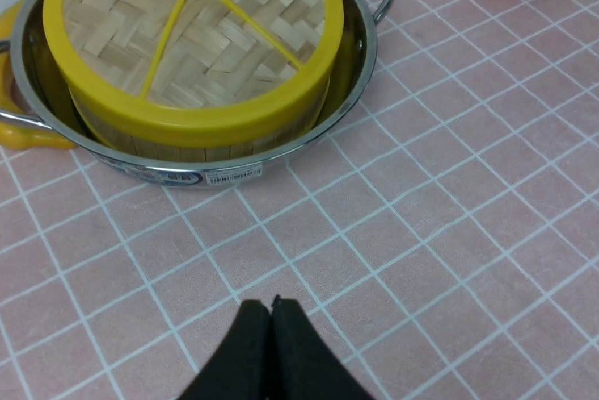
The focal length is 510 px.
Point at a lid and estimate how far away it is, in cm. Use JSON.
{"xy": [190, 69], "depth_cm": 32.9}
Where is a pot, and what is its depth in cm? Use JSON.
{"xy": [43, 126], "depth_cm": 33.3}
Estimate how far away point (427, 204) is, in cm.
39.8
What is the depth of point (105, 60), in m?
0.337
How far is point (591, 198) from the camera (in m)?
0.411
